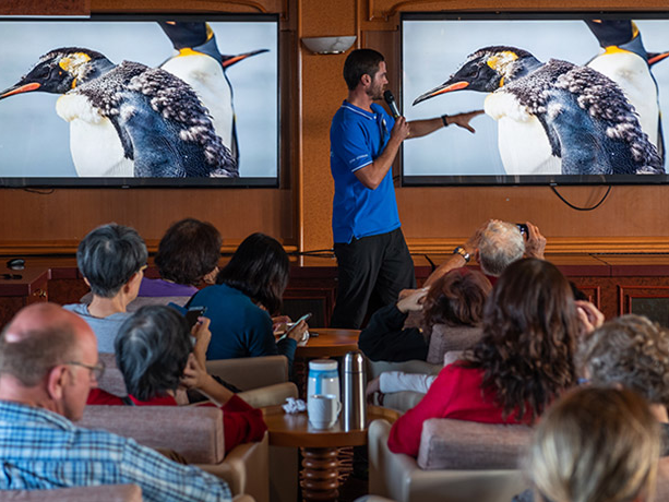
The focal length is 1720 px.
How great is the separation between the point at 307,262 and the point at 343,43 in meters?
1.33

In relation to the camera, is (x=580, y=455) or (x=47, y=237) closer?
(x=580, y=455)

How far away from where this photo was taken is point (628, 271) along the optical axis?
31.5 feet

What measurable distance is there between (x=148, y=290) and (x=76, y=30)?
155 inches

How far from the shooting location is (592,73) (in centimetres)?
1045

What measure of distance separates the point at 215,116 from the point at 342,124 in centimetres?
212

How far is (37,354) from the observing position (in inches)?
127

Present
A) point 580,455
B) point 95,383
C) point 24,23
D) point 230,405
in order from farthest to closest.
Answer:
point 24,23 > point 230,405 > point 95,383 > point 580,455

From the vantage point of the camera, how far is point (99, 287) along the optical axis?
529 cm

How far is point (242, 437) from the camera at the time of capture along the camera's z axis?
4362mm

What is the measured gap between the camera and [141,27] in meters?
10.4

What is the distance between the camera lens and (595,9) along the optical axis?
34.2ft

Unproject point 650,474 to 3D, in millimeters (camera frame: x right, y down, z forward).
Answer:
(413, 291, 2246)

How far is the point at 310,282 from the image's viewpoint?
9.73m

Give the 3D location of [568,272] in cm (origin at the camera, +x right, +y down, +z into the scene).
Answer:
(130, 12, 961)

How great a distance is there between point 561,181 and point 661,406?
7.18m

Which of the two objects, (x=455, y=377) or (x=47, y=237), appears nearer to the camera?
(x=455, y=377)

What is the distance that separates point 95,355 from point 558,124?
7403 mm

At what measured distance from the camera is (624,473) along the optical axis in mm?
2188

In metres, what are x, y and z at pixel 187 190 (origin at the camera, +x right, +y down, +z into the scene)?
(-0.91, -0.37, 10.64)

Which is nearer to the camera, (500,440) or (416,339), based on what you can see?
(500,440)

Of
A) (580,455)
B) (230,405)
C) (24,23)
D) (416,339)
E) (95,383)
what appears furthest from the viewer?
(24,23)

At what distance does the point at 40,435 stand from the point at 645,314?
695 cm
